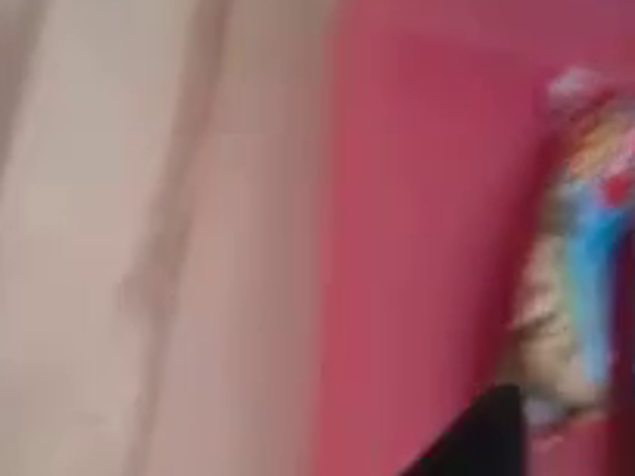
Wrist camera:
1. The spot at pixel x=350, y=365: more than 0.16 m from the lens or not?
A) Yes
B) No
A
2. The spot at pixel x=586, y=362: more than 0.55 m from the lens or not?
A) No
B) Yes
A
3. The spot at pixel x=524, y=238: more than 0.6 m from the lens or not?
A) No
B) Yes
A
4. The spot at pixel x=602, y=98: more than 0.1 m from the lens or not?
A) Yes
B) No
A
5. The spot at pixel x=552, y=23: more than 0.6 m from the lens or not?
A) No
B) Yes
A
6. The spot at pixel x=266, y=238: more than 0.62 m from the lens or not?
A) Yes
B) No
B
